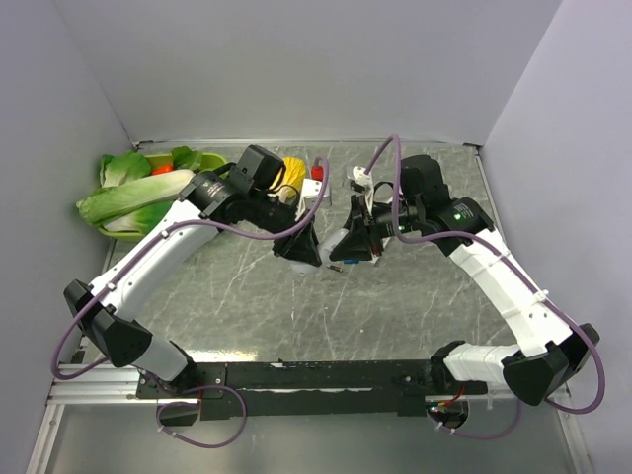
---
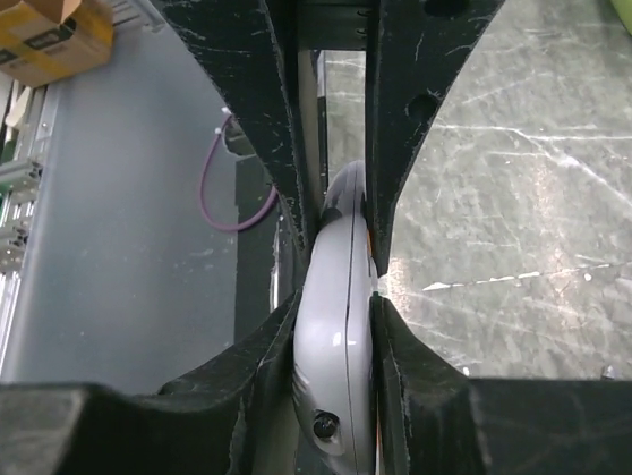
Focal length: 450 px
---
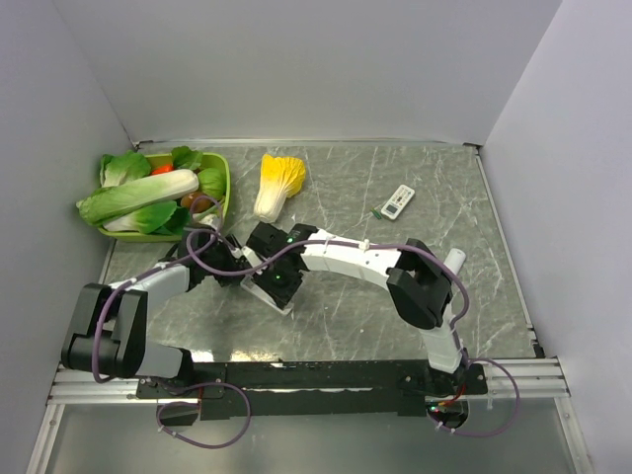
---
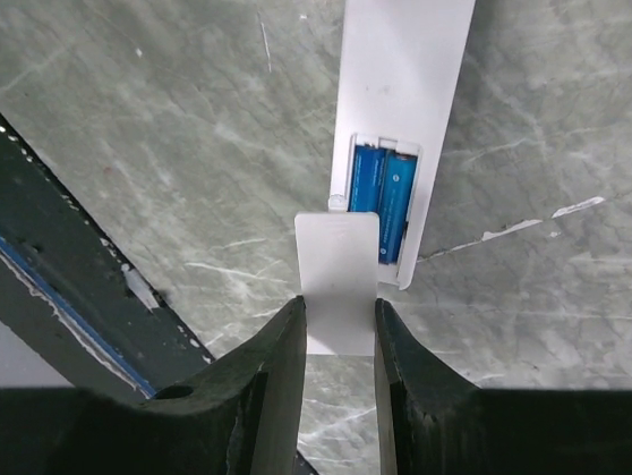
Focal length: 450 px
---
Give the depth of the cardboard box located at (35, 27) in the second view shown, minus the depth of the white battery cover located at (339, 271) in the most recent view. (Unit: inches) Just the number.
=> 20.8
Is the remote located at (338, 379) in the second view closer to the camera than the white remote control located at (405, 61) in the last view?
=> yes
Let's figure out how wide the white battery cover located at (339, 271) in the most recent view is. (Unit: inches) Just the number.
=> 1.0
